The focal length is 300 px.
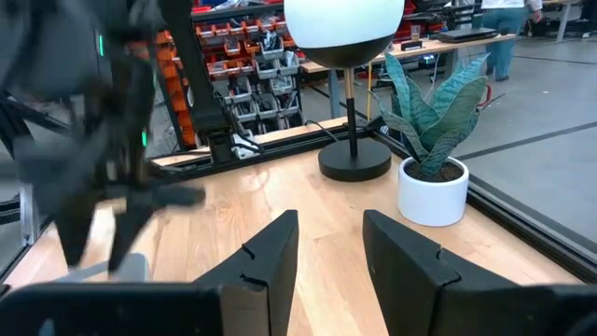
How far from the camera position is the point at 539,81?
3.65 m

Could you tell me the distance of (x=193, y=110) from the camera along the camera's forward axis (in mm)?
618

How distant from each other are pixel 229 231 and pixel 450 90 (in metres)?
0.40

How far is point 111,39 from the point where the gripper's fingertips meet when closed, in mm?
240

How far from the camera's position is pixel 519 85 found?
3.62 m

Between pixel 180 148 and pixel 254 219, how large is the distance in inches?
93.07

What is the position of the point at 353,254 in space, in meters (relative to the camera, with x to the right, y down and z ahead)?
(0.073, 0.116, 0.416)

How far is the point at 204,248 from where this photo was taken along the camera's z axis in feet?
1.53

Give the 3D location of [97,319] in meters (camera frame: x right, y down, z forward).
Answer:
(-0.024, 0.018, 0.036)

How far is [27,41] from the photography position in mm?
194

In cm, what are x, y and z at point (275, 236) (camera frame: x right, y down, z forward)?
(-0.7, 1.8, 8.2)

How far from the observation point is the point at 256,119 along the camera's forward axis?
235.2 cm

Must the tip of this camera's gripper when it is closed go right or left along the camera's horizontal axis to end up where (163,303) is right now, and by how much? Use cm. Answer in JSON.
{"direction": "left", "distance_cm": 2.7}

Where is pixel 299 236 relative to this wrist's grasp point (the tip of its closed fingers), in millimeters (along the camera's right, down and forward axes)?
(-10, 83, 355)

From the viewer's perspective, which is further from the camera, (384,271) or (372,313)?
(372,313)

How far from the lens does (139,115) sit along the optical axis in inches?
10.94

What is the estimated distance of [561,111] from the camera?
9.172 feet

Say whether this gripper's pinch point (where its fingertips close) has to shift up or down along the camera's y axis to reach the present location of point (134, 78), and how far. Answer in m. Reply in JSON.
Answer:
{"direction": "up", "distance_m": 0.100}

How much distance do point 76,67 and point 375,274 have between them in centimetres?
22.4

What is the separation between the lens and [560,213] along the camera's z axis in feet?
5.31

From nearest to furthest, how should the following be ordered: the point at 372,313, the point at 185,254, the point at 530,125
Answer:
the point at 372,313, the point at 185,254, the point at 530,125

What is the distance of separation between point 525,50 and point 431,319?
6.68 meters

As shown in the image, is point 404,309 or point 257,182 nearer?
point 404,309

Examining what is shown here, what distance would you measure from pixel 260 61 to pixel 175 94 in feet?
2.54

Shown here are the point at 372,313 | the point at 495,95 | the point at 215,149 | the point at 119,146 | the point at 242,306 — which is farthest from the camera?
the point at 495,95

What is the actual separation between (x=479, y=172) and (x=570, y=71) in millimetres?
3071
